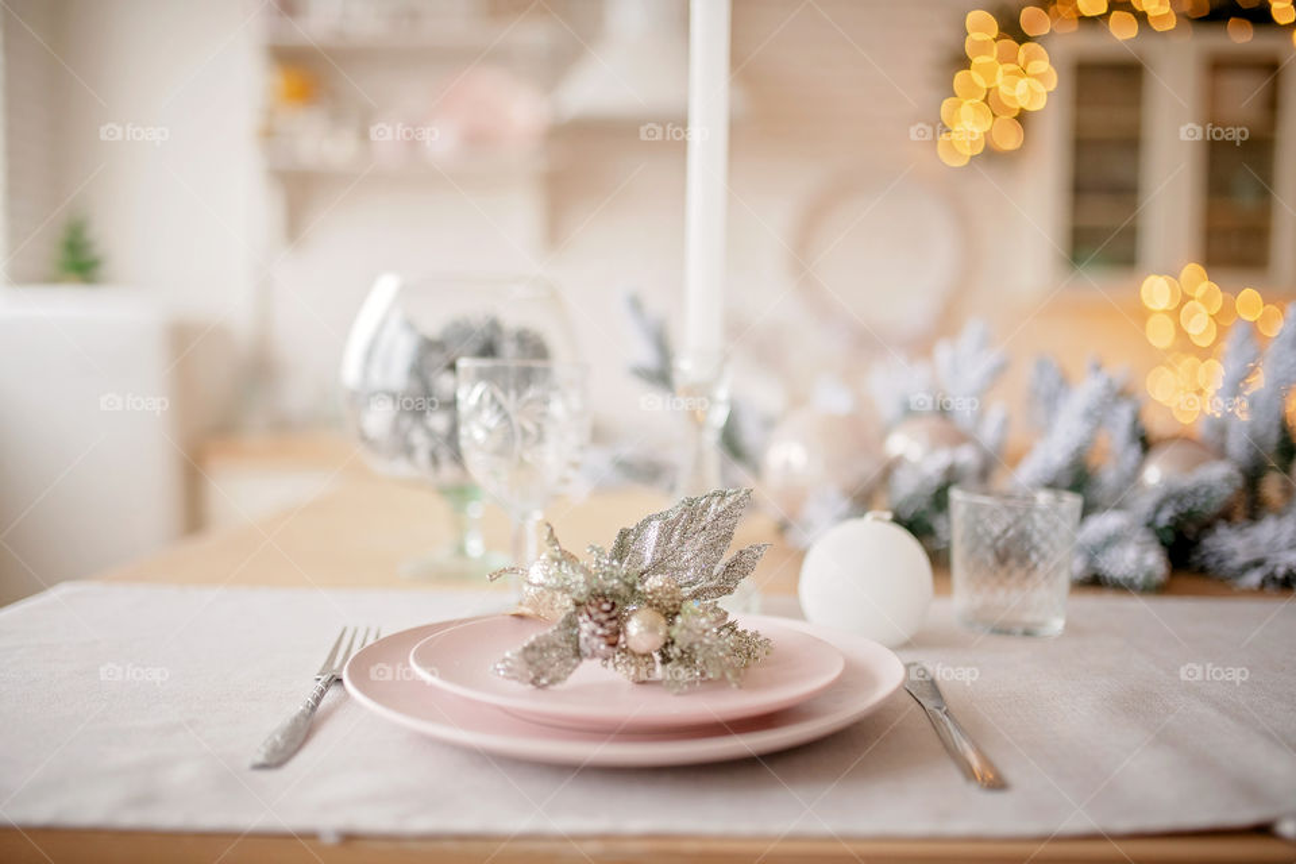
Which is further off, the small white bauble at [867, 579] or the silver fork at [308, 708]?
The small white bauble is more distant.

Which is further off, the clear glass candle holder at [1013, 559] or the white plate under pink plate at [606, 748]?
The clear glass candle holder is more distant.

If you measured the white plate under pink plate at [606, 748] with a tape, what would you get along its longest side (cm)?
around 25.7 cm

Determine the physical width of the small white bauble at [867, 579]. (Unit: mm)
I'd say 81 mm.

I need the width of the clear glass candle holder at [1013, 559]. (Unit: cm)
Around 7.6 cm, I'd say.

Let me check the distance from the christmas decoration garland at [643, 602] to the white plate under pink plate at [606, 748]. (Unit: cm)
I get 9.6 cm.

